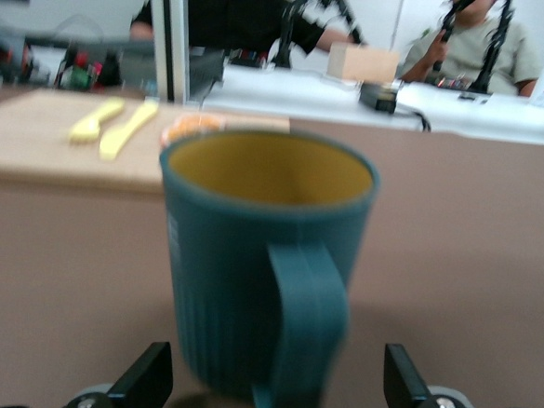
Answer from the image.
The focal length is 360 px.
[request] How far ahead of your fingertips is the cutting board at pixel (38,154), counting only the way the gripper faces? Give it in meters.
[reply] 0.147
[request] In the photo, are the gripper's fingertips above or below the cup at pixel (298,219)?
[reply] below
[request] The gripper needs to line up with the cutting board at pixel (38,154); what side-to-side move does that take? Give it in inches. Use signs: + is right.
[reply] -8.3
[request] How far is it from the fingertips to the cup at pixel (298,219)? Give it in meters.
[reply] 0.093
